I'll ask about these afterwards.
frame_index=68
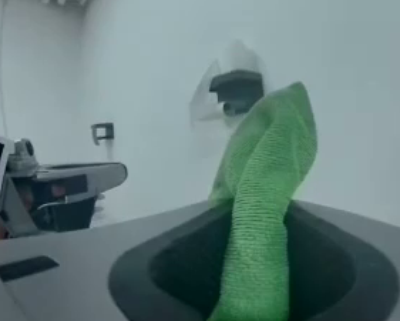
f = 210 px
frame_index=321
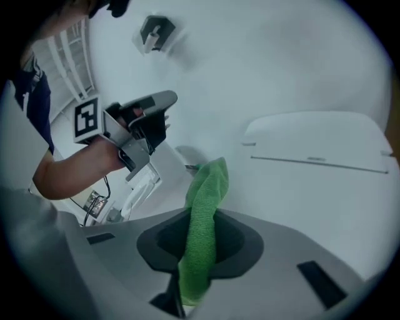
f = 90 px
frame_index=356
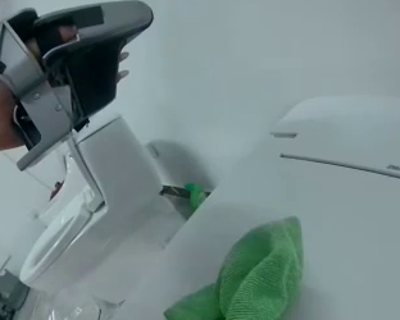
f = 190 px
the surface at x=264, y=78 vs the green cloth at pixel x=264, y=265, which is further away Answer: The surface at x=264, y=78
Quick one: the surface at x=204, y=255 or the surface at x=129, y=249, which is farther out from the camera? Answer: The surface at x=129, y=249
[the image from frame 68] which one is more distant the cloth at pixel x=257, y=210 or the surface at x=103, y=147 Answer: The surface at x=103, y=147
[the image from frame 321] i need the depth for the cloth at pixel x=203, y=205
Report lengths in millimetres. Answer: 95 mm
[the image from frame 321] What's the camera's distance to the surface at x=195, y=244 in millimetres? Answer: 77 mm
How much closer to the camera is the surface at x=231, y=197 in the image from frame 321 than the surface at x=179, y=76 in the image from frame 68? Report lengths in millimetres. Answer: 674 mm
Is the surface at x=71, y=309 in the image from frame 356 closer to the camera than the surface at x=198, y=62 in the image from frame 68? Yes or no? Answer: No
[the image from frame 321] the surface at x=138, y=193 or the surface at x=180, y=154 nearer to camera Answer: The surface at x=138, y=193
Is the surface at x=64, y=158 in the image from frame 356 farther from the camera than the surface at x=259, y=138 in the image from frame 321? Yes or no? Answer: Yes
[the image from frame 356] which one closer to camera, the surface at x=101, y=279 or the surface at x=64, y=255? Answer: The surface at x=64, y=255
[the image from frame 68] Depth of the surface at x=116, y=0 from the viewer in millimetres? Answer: 1434 mm
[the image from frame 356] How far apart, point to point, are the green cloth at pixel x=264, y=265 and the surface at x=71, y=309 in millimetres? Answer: 1504 mm
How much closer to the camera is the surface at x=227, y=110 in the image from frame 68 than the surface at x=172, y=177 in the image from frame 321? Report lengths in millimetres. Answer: 169 mm
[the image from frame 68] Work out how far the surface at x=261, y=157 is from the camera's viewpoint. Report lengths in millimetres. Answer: 104 mm
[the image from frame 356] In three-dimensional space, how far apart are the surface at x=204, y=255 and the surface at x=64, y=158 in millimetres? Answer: 1763 mm
